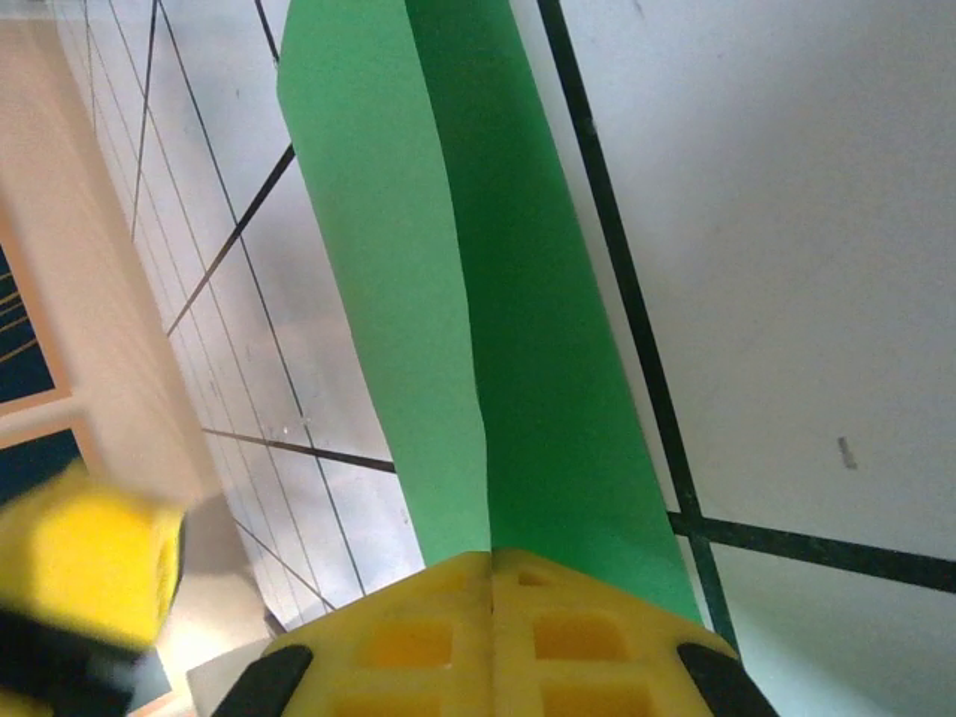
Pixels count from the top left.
**Question:** find the forward offset of the green paper at pixel <413, 111> from the fingertips along the gripper's axis
[cm] Format: JSON
**Answer:** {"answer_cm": 5.1}

**Question:** Is the gripper to the left of the green paper at pixel <413, 111> in the image? Format: JSON
**Answer:** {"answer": false}

**Question:** If I want the jaws centered on the green paper at pixel <413, 111> vertically in the wrist view, how far up or down do I go? [cm] Format: JSON Positive means down.
**Answer:** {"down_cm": -6.6}

